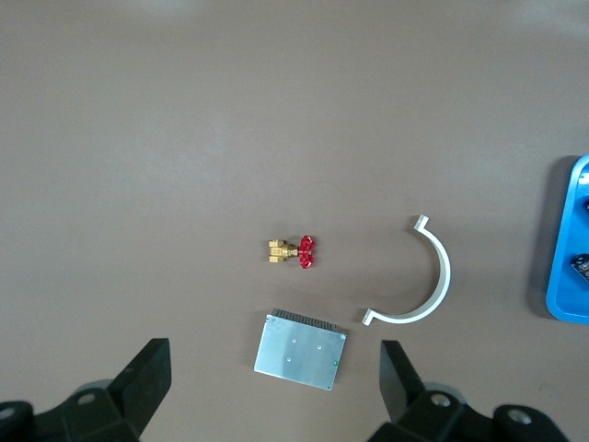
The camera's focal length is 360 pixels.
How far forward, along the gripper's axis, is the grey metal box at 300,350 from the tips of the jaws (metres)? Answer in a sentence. Along where the gripper points, the separation between its tips and the grey metal box at 300,350 is 0.389 metres.
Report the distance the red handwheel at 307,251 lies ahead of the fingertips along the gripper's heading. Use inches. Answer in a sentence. Along where the gripper points, the separation between its tips and the red handwheel at 307,251 is 15.4 inches.
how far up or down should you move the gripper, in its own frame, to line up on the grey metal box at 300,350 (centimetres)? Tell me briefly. It's 17.2 centimetres down in the gripper's frame.
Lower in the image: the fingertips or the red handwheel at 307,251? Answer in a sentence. In the image, the fingertips appear lower than the red handwheel at 307,251.
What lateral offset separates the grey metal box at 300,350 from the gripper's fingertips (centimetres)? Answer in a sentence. In the left-right direction, the grey metal box at 300,350 is displaced from the claw by 1.4 centimetres to the right.
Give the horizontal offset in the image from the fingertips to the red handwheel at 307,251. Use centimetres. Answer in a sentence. The TCP must translate sideways to align with the red handwheel at 307,251, by 2.6 centimetres to the right.
